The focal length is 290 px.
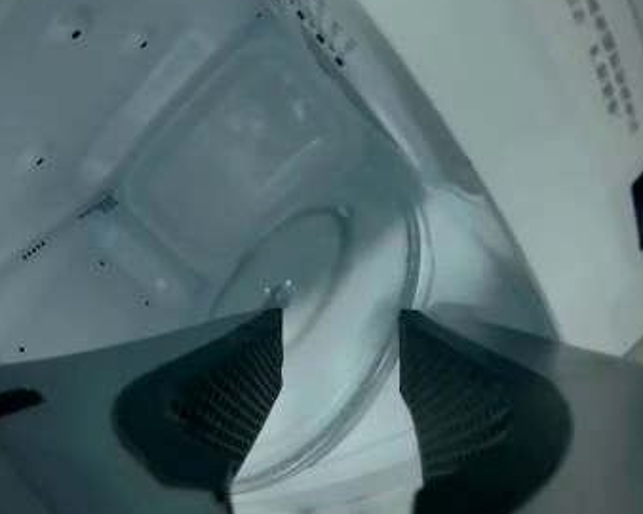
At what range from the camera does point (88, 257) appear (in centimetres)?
26.4

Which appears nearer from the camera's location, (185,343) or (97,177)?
(185,343)

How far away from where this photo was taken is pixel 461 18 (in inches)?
0.93

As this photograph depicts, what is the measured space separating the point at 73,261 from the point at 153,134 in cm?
15.3

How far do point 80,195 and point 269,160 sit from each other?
20.1 centimetres

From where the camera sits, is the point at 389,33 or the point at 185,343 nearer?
the point at 389,33

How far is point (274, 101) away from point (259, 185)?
0.094 metres

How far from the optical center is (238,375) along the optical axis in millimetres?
83

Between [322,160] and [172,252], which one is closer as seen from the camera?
[322,160]

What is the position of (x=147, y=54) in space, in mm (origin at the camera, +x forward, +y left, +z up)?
(153, 128, 135)

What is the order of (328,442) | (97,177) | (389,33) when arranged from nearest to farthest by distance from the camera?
1. (389,33)
2. (328,442)
3. (97,177)

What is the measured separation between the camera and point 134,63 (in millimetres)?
152

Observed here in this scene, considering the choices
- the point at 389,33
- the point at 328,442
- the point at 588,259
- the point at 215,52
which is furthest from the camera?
the point at 215,52

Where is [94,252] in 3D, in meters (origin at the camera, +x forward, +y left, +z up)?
(0.272, 0.243, -0.007)

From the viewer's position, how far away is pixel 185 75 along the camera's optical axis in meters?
0.207

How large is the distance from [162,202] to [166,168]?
0.044 meters

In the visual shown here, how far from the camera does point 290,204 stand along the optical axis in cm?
31.4

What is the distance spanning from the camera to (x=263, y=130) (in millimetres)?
273

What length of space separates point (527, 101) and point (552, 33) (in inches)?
0.41

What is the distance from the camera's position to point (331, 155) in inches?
11.04

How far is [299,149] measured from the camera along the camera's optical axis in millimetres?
284

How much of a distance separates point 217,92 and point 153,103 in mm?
65

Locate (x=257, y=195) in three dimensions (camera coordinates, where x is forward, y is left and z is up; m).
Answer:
(0.315, 0.072, 0.067)
